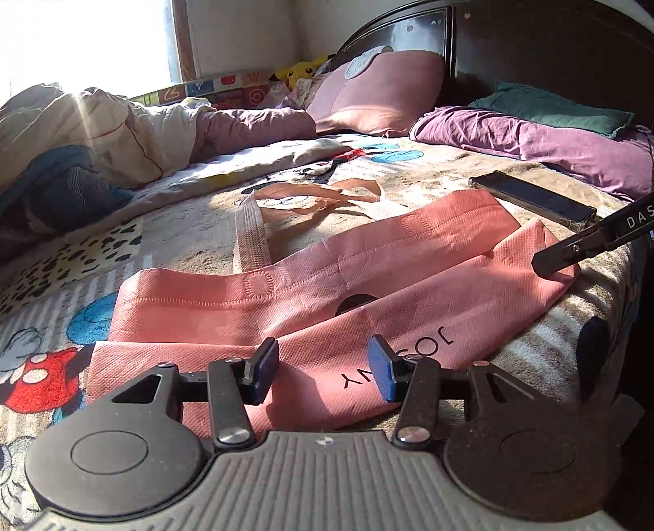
> How far off is the pink bag at (328, 285) from whoever took this picture in millimeters? No need to be exact. Say it as you would aloud.
one hundred ninety-three millimetres
> How far off is pixel (406, 244) from whoever took this picture in millimeters? No need to be exact. Say it as you would aloud.
two hundred eleven millimetres
> How far off is pixel (115, 114) from whoever took this picture in millimeters? No need to be exact. Say it as you would aloud.
five hundred forty-four millimetres
> How far off is pixel (392, 360) from whoever took this picture in millimeters? No need to be exact. Say it as you would aloud.
one hundred seven millimetres
> How far off is pixel (285, 123) from whoever took this picture in millimeters? No need to be exact. Say it as you would aloud.
eight hundred eighty-nine millimetres
> How far off is pixel (173, 67) from whoever took this picture in millimeters? No need to be exact. Say it as you would aloud.
one thousand three hundred sixty-two millimetres
> Need to know the nearer one: pixel (422, 27) or pixel (382, 255).
pixel (382, 255)
